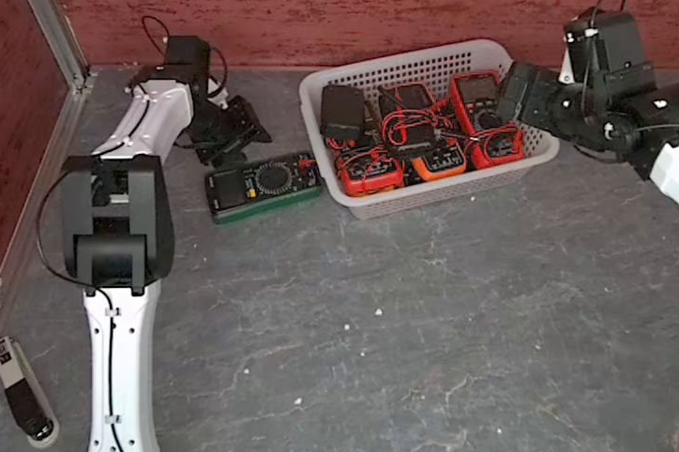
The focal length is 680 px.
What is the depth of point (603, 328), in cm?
93.2
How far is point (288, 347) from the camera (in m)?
0.908
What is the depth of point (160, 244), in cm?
66.9
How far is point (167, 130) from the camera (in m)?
0.762
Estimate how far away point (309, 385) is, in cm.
87.7
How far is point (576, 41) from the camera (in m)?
0.642
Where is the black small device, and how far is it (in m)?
(340, 111), 1.061 m
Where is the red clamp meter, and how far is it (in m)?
(495, 136), 1.017 m
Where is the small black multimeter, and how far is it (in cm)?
(409, 116), 96.9 cm
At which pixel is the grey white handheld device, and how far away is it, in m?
(37, 421), 0.797 m
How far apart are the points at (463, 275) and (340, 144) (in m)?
0.261
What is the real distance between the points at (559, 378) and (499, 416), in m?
0.100
